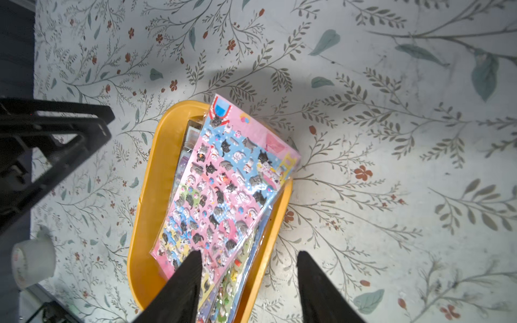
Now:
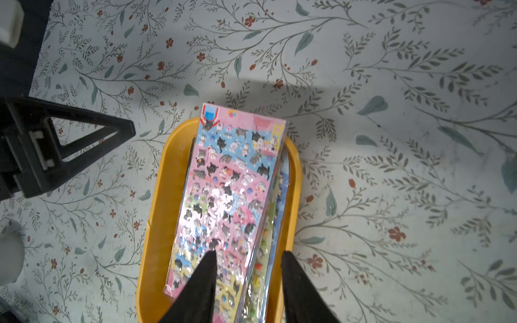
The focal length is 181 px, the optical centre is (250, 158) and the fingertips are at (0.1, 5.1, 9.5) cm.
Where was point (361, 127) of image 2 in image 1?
[315, 69]
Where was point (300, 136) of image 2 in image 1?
[258, 93]
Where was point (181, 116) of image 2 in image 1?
[152, 101]
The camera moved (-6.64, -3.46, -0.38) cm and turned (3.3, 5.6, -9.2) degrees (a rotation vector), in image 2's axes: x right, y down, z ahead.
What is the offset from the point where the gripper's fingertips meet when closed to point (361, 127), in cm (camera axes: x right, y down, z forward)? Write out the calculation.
Same point in image 1: (315, 69)
Lens distortion: small
Corrected for the turn = (315, 69) rotated by (-3.3, -5.6, 9.2) degrees = (306, 94)
Disparity in x = 306 - 361 = -55 px
Pixels from centre = 306 - 250 = 56 px
Depth = (focal length · move right - pixels from centre · move ahead) / disparity = (181 · (-6.64) - 56 · (-0.38)) / (-55) = (-1201.84 - (-21.28)) / (-55) = -1180.56 / (-55) = 21.5 cm
Right of the camera ≈ 13.2 cm
Down from the camera ≈ -3.4 cm
Offset = (right, down, depth) - fingertips = (13.2, -3.4, 21.5) - (0.1, 5.1, 9.5) = (13.1, -8.5, 12.0) cm
Would closing now pinch that exact spot? no
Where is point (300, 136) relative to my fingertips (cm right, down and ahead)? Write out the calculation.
Same point in image 1: (258, 93)
Lens distortion: small
Corrected for the turn = (258, 93) rotated by (-3.3, -5.6, 9.2) degrees = (250, 105)
Disparity in x = 250 - 300 = -50 px
Pixels from centre = 250 - 250 = 0 px
Depth = (focal length · move right - pixels from centre · move ahead) / disparity = (181 · (-6.64) - 0 · (-0.38)) / (-50) = (-1201.84 - 0) / (-50) = -1201.84 / (-50) = 24.0 cm
Right of the camera = (x - centre x) · depth / focal length = (300 - 250) · 24.0 / 181 = 6.6 cm
Down from the camera = (y - centre y) · depth / focal length = (136 - 158) · 24.0 / 181 = -2.9 cm
Offset = (right, down, depth) - fingertips = (6.6, -2.9, 24.0) - (0.1, 5.1, 9.5) = (6.5, -8.0, 14.5) cm
Would closing now pinch that exact spot? no
